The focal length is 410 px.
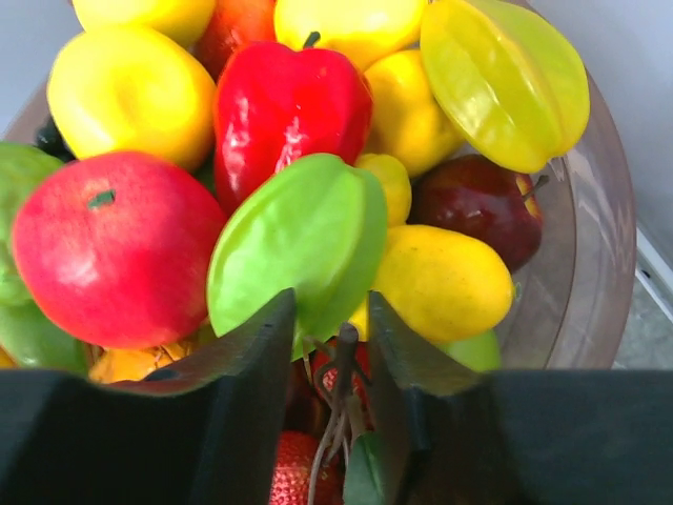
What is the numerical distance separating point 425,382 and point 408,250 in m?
0.108

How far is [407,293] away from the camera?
6.76 inches

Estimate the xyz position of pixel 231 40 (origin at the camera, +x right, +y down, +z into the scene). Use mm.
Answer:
(-63, -117, 229)

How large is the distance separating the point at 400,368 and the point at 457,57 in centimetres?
16.0

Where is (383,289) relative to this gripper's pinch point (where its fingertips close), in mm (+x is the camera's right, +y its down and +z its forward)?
(22, -2, 26)

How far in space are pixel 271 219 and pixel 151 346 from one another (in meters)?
0.076

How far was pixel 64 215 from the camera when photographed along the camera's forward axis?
0.458 ft

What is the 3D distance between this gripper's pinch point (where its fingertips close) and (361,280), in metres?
0.017

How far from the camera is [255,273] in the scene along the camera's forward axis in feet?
0.495

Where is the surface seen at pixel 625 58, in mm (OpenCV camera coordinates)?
(164, -112, 238)

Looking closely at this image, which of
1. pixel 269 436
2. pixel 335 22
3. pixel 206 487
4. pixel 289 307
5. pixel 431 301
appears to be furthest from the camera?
pixel 335 22

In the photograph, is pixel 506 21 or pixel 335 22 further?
pixel 335 22

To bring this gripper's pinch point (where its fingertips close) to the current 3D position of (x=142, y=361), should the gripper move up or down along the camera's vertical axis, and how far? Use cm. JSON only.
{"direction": "down", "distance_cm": 3.0}

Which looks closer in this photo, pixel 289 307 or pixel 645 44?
pixel 289 307

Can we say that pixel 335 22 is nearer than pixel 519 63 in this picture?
No

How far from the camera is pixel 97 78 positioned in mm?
173

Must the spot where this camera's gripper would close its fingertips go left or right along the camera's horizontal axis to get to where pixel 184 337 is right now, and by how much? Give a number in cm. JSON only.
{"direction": "left", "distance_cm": 6.3}

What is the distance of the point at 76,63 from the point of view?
0.174m

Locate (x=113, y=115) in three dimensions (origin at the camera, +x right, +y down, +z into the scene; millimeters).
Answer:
(-98, -57, 174)

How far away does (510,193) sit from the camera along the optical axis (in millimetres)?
215

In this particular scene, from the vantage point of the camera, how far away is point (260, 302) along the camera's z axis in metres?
0.153

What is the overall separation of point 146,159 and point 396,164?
120 millimetres

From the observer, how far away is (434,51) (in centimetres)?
19.5

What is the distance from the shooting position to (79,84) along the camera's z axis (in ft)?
0.565

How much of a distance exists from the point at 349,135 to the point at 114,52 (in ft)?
0.355

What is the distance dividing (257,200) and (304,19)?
0.371 feet

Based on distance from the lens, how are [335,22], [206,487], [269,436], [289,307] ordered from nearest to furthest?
[206,487]
[269,436]
[289,307]
[335,22]
